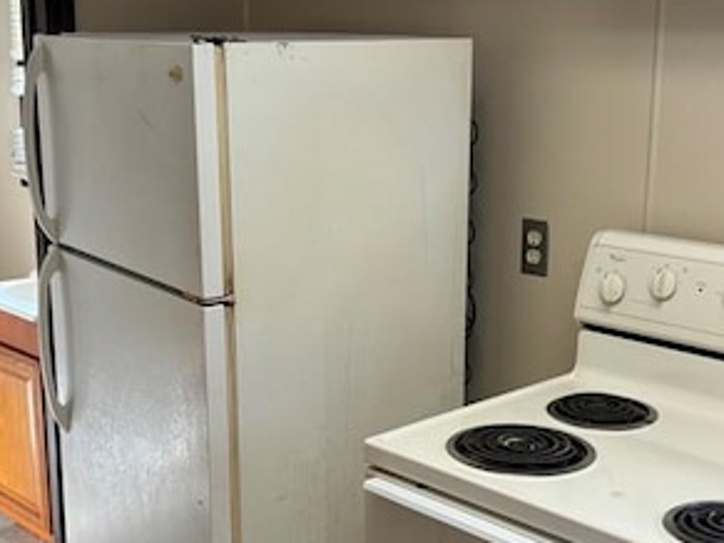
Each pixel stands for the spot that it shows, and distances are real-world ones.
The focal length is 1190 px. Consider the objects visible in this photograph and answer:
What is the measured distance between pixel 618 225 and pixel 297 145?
64cm

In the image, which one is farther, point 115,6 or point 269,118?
point 115,6

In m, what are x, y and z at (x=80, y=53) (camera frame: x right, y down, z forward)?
(-0.52, -0.40, 2.25)

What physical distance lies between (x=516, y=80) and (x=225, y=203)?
0.72 meters

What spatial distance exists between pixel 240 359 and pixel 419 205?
47 cm

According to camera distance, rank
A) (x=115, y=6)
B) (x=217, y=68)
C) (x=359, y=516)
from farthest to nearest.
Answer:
1. (x=115, y=6)
2. (x=359, y=516)
3. (x=217, y=68)

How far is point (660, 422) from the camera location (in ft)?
6.45

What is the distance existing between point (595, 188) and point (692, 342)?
1.33 feet

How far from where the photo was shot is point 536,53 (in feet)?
7.71

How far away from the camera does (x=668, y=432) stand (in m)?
1.92

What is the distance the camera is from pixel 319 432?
2206 millimetres

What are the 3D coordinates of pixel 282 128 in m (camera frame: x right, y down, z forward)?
(-0.13, -0.24, 2.04)

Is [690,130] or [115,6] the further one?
[115,6]

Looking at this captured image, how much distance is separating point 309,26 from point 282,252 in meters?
0.92

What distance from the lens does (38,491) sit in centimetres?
342

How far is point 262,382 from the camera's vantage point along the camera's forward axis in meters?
2.10

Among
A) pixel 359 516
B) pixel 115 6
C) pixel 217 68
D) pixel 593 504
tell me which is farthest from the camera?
pixel 115 6

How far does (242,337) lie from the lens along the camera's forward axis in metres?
2.06

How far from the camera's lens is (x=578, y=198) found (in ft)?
7.59

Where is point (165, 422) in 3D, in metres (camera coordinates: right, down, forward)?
(-0.36, 0.28, 2.19)

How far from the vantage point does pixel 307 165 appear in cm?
208

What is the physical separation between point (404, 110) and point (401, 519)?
78cm

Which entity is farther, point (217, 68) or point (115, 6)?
point (115, 6)
